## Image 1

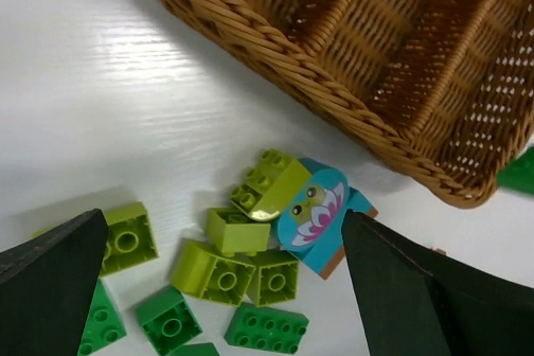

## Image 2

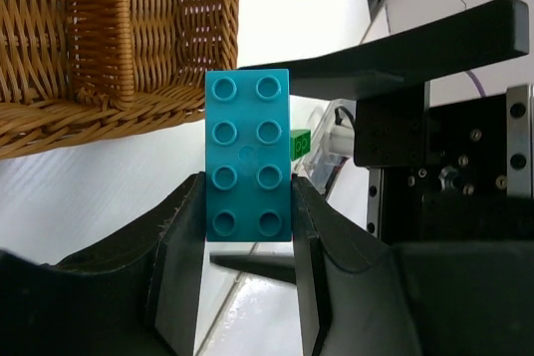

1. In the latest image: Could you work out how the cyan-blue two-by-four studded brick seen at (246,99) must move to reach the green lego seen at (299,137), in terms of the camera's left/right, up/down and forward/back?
right: 4.9 cm; down: 1.5 cm; forward: 35.9 cm
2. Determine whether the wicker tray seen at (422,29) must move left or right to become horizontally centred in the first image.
left
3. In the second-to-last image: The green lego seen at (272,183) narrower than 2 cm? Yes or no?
no
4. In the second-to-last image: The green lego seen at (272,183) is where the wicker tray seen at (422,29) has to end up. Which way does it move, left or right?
left
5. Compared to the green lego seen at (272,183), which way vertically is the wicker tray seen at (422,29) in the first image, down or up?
up
